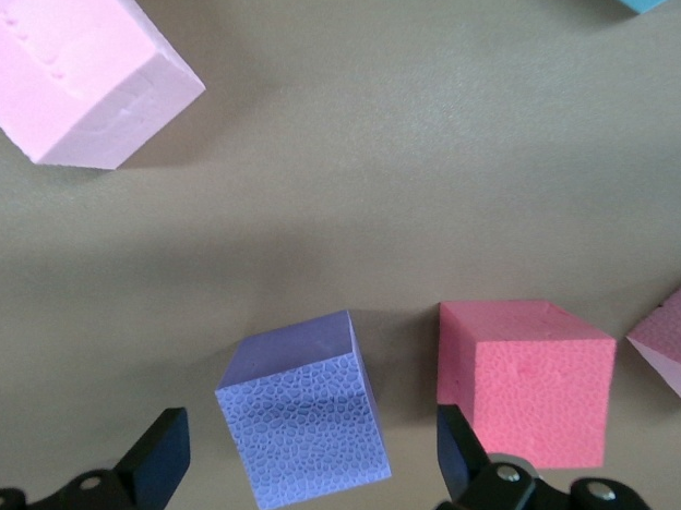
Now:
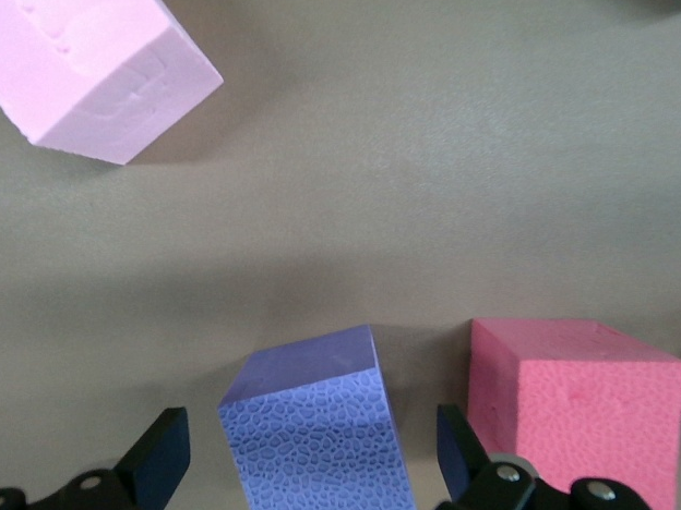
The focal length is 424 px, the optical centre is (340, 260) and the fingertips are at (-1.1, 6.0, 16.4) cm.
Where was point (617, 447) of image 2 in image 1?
[557, 411]
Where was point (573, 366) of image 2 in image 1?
[521, 345]
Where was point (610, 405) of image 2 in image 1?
[552, 377]
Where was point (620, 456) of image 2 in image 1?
[559, 417]
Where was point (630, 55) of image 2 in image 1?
[580, 59]
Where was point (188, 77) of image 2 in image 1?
[173, 90]
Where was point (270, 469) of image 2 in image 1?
[263, 441]
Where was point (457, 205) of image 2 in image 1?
[425, 200]
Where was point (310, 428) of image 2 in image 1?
[297, 405]
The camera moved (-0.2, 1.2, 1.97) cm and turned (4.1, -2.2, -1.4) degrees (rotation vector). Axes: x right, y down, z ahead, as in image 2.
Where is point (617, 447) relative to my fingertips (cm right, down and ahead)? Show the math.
Same point in image 1: (557, 411)
Lens distortion: small
Corrected for the turn = (557, 411) rotated by (-4.1, 2.2, 1.4) degrees = (580, 456)
Disparity in x = 580 - 617 = -37 px
Pixels from centre = 580 - 340 = 240 px
Depth = (focal length × move right - pixels from centre × move ahead) / disparity = (424 × (-0.2) - 240 × 1.97) / (-37) = (-84.8 - 472.8) / (-37) = -557.6 / (-37) = 15.1 cm
Right of the camera ≈ 10.0 cm
Down from the camera ≈ 6.8 cm
From the fingertips = (right, down, depth) - fingertips = (10.0, 6.8, 15.1) - (-1.1, 6.0, 16.4) = (11.1, 0.8, -1.3) cm
Between the fingers? no
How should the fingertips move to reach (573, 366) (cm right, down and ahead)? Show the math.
Same point in image 1: (521, 345)
Lens distortion: small
Corrected for the turn = (521, 345) rotated by (-4.1, 2.2, 1.4) degrees = (541, 384)
Disparity in x = 541 - 573 = -32 px
Pixels from centre = 541 - 340 = 201 px
Depth = (focal length × move right - pixels from centre × move ahead) / disparity = (424 × (-0.2) - 201 × 1.97) / (-32) = (-84.8 - 395.97) / (-32) = -480.77 / (-32) = 15.0 cm
Right of the camera = (x - centre x) × depth / focal length = (573 - 340) × 15.0 / 424 = 8.2 cm
Down from the camera = (y - centre y) × depth / focal length = (366 - 260) × 15.0 / 424 = 3.8 cm
From the fingertips = (right, down, depth) - fingertips = (8.2, 3.8, 15.0) - (-1.1, 6.0, 16.4) = (9.3, -2.2, -1.4) cm
Between the fingers? no
